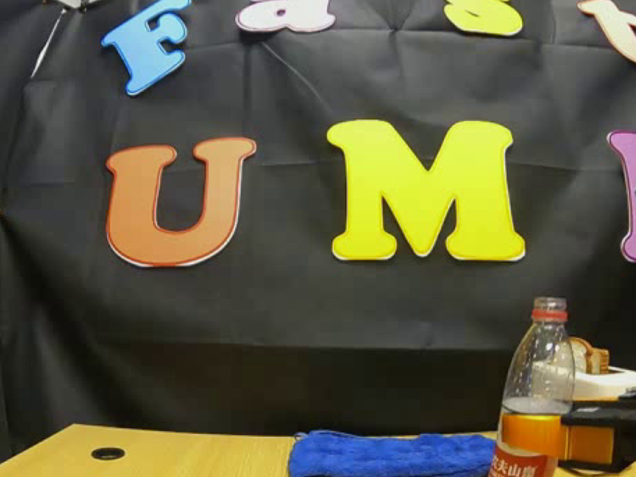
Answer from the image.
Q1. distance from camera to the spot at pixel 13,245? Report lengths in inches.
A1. 31.1 in, roughly.

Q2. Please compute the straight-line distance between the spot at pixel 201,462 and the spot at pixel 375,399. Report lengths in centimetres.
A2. 31.9 cm or so.

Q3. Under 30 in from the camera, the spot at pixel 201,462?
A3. Yes.

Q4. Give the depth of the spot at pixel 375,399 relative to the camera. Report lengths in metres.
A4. Somewhere near 0.710 m.

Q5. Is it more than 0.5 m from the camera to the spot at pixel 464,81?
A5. Yes.

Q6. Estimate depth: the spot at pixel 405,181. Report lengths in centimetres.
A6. It's 80.5 cm away.

